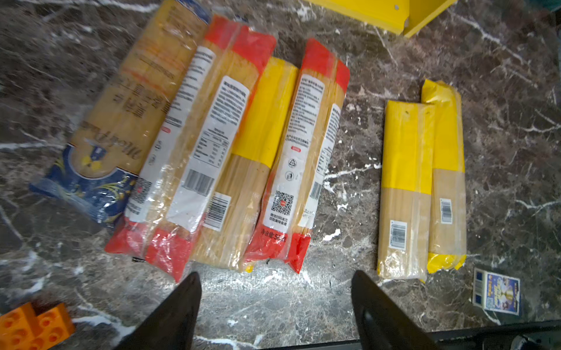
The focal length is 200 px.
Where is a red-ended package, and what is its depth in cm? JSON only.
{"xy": [156, 231], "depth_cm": 20.6}
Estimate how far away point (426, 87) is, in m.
0.354
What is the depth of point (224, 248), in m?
0.219
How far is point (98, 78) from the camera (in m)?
0.231
